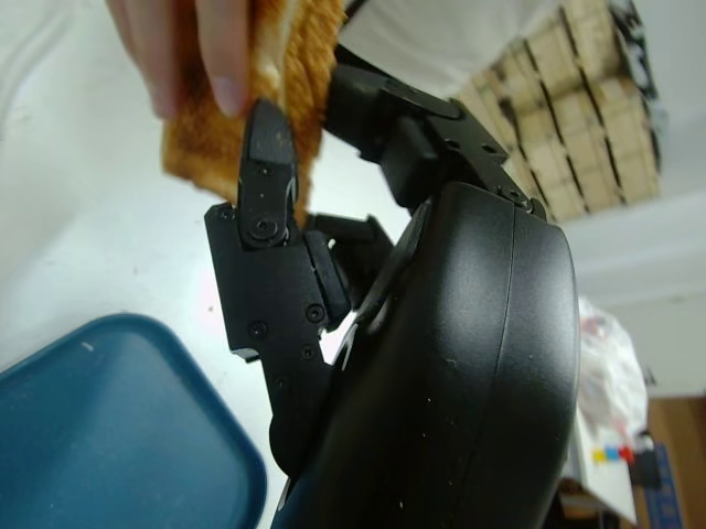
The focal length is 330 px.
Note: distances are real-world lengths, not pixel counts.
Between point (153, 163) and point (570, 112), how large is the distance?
2.74 metres

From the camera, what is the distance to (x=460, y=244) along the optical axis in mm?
67

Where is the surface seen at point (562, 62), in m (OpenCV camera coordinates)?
(1.354, -1.231, 2.040)

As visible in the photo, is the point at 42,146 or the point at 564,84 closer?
the point at 42,146

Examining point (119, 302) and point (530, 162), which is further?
point (530, 162)

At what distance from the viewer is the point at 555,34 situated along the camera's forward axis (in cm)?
196.1

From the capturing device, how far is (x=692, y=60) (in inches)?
82.87

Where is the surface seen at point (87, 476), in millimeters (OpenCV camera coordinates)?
(-133, 113, 169)

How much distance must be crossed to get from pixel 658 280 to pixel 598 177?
104.8 cm

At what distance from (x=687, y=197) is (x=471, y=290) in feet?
11.58

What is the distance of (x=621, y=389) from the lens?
126.4cm

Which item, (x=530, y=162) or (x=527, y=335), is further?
(x=530, y=162)

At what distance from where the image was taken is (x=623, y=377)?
1.29 m

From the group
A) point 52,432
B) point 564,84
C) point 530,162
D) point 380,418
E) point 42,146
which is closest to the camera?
point 380,418

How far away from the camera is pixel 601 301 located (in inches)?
115.94

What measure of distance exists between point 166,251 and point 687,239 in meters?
3.59

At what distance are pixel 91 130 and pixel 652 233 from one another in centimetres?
354.3

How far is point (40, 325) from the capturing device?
6.87 inches

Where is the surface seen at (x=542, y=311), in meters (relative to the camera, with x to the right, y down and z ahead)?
(0.038, 0.010, 0.063)

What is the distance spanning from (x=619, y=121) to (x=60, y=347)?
9.812 feet

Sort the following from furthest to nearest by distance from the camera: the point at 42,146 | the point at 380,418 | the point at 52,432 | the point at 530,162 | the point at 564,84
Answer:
the point at 530,162 → the point at 564,84 → the point at 42,146 → the point at 52,432 → the point at 380,418

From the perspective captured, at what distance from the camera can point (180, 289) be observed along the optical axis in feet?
0.77

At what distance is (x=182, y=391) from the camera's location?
215 mm
